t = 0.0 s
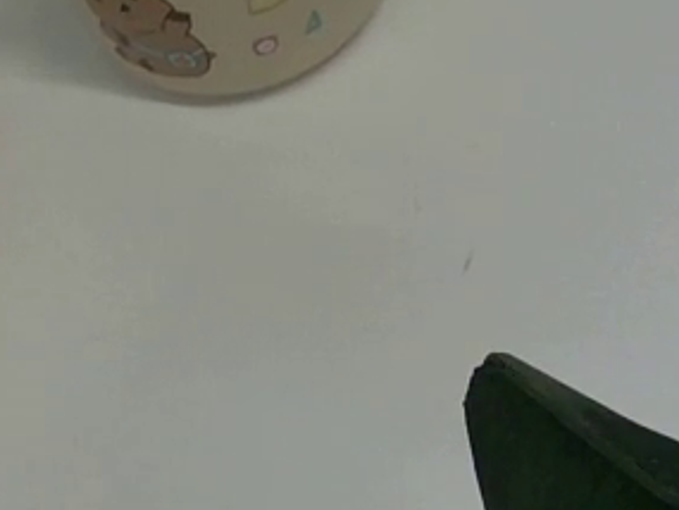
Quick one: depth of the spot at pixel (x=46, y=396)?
about 0.504 metres
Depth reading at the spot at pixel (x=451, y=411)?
about 0.477 metres
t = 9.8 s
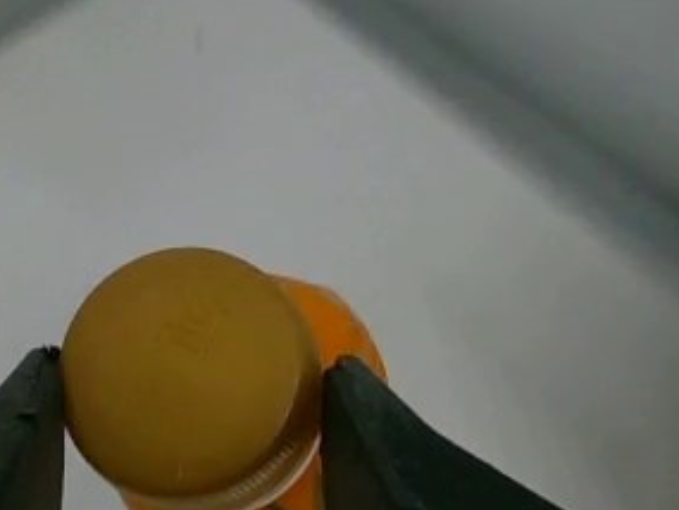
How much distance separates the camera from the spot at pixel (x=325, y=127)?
about 0.638 metres
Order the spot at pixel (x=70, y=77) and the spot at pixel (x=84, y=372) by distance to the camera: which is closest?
the spot at pixel (x=84, y=372)
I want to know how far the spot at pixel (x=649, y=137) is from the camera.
about 0.572 metres
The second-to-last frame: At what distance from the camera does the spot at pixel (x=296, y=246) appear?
about 0.529 metres
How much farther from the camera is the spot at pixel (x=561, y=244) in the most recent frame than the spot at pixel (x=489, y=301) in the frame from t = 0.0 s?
0.077 metres
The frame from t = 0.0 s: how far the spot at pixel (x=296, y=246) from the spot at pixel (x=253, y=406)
about 0.095 metres
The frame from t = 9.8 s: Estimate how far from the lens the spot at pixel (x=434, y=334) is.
about 0.546 metres
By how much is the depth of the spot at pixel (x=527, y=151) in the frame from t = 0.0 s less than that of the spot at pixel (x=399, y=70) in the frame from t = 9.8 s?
0.131 metres
